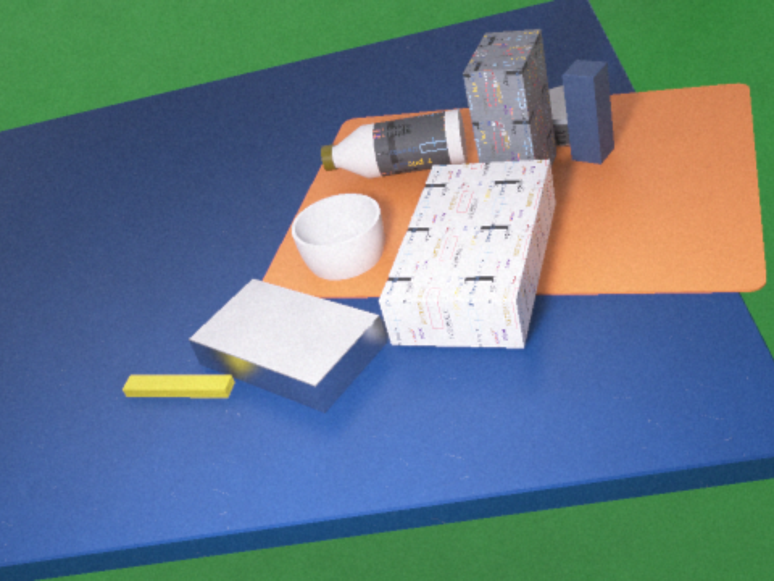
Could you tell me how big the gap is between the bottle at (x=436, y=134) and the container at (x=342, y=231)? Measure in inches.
3.1 inches
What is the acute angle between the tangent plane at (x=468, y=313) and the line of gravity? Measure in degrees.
0°
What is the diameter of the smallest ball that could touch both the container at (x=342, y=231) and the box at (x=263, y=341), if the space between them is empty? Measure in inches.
1.9 inches
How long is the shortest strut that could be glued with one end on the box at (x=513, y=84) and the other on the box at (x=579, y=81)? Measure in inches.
0.7 inches
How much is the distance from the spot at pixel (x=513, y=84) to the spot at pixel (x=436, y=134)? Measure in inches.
5.7 inches
